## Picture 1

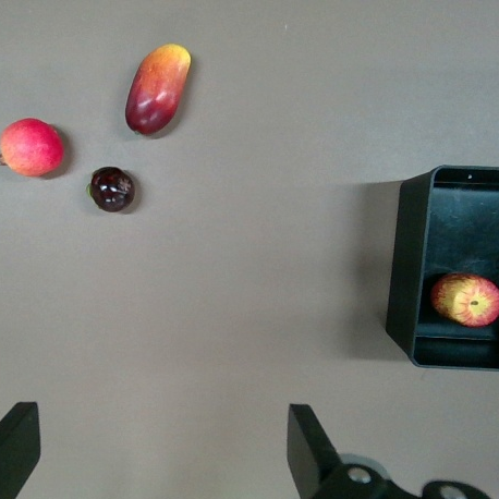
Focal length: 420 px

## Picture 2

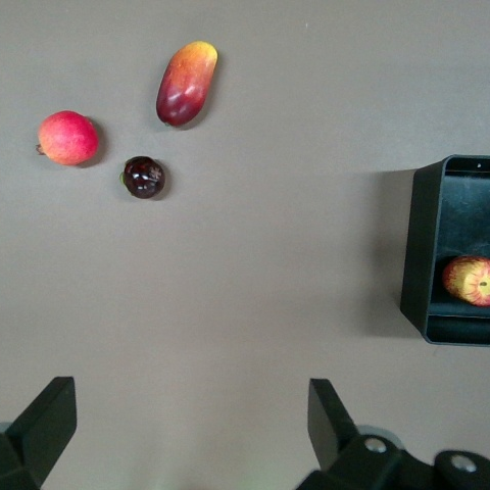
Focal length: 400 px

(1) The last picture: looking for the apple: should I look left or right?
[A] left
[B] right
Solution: [B] right
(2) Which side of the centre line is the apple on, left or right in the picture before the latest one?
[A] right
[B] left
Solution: [A] right
